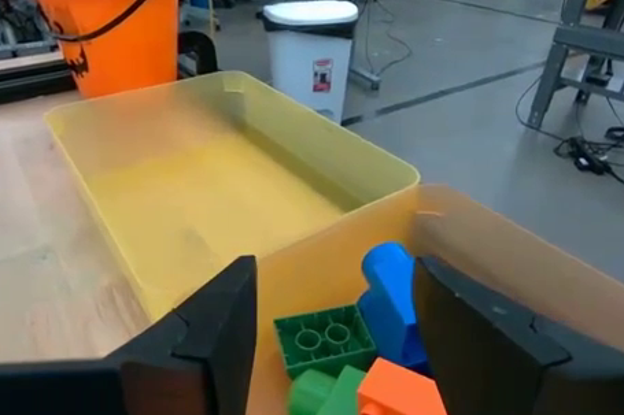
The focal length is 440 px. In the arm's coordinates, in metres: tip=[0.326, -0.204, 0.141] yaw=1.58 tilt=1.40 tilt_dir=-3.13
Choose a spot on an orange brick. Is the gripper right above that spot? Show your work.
Orange brick: pixel (402, 414)
Spot straight below the gripper: below the image
Gap right in the image ≈ 0.028 m
Gap up in the image ≈ 0.015 m
Image right, in the arm's axes = (cos(yaw), sin(yaw)) = (cos(1.58), sin(1.58)) = (-0.009, 1.000)
Image up, in the arm's axes = (-sin(yaw), cos(yaw)) = (-1.000, -0.009)
Move = gap right · image right + gap up · image up = 0.028 · (-0.009, 1.000) + 0.015 · (-1.000, -0.009) = (-0.015, 0.028) m
New position = tip + move = (0.326, -0.204) + (-0.015, 0.028) = (0.311, -0.176) m
Length of the move = √((-0.015)² + 0.028²) = 0.032 m
Lined up (within 0.02 m)? 0.032 ≥ 0.02, so no
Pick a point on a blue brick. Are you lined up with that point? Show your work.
Blue brick: pixel (384, 304)
Spot straight below the gripper: below the image
Gap right in the image ≈ 0.032 m
Gap up in the image ≈ 0.075 m
Image right, in the arm's axes = (cos(yaw), sin(yaw)) = (cos(1.58), sin(1.58)) = (-0.009, 1.000)
Image up, in the arm's axes = (-sin(yaw), cos(yaw)) = (-1.000, -0.009)
Move = gap right · image right + gap up · image up = 0.032 · (-0.009, 1.000) + 0.075 · (-1.000, -0.009) = (-0.075, 0.031) m
New position = tip + move = (0.326, -0.204) + (-0.075, 0.031) = (0.251, -0.173) m
Length of the move = √((-0.075)² + 0.031²) = 0.081 m
Lined up (within 0.02 m)? 0.081 ≥ 0.02, so no
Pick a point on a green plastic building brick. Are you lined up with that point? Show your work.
Green plastic building brick: pixel (327, 343)
Spot straight below the gripper: below the image
Gap right in the image ≈ 0.005 m
Gap up in the image ≈ 0.079 m
Image right, in the arm's axes = (cos(yaw), sin(yaw)) = (cos(1.58), sin(1.58)) = (-0.009, 1.000)
Image up, in the arm's axes = (-sin(yaw), cos(yaw)) = (-1.000, -0.009)
Move = gap right · image right + gap up · image up = 0.005 · (-0.009, 1.000) + 0.079 · (-1.000, -0.009) = (-0.079, 0.004) m
New position = tip + move = (0.326, -0.204) + (-0.079, 0.004) = (0.247, -0.200) m
Length of the move = √((-0.079)² + 0.004²) = 0.079 m
Lined up (within 0.02 m)? 0.079 ≥ 0.02, so no
